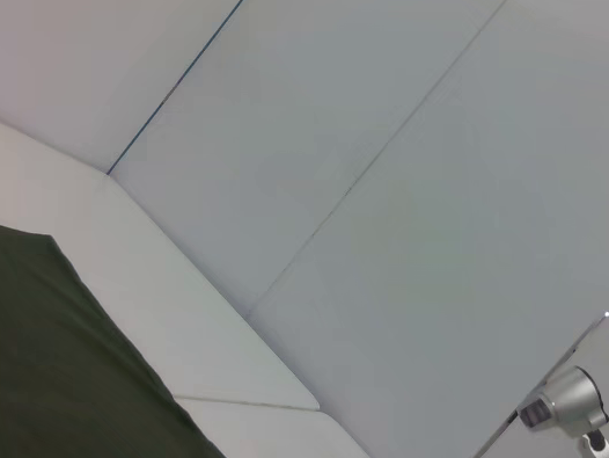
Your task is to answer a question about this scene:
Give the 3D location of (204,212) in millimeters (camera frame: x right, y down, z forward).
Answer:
(-165, -27, 1162)

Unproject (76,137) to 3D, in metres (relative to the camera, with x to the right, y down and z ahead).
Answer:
(-0.372, -0.150, 1.165)

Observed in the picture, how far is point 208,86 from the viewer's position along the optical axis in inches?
47.79

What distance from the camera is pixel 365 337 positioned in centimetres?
99.4

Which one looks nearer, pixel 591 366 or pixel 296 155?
pixel 591 366

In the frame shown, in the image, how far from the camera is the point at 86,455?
0.490 meters

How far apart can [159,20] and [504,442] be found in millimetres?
811

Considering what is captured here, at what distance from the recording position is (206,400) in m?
0.725

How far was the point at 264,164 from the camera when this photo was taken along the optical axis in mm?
1133

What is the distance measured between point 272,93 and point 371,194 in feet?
0.835

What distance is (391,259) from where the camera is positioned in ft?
3.293

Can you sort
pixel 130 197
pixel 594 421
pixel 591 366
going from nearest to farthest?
pixel 594 421 < pixel 591 366 < pixel 130 197

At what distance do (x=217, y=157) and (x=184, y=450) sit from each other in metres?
0.660

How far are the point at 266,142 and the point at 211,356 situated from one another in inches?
16.70

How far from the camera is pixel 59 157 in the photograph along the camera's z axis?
3.650 feet

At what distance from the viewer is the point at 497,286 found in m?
0.930

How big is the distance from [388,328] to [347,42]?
45.5 centimetres

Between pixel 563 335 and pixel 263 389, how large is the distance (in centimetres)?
37.9

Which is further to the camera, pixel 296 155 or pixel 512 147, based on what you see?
pixel 296 155

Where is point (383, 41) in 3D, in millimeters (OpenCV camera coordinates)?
(121, -287, 1088)

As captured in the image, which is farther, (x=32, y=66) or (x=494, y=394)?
(x=32, y=66)

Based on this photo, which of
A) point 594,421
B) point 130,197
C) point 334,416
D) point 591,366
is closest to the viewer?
point 594,421

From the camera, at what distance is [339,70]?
111.1cm
